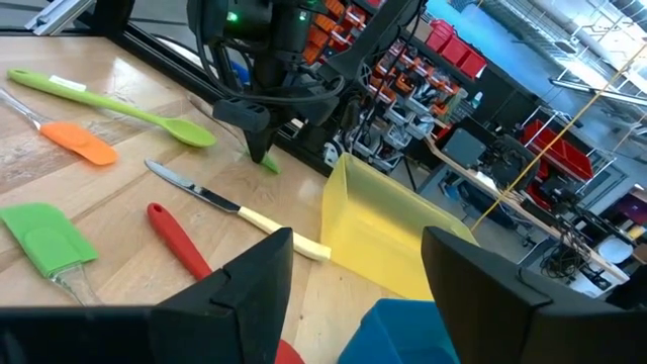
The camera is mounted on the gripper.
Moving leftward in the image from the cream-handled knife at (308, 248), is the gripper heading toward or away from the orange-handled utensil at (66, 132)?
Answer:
toward
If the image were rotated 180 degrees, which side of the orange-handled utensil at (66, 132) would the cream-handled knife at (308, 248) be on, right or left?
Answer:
left
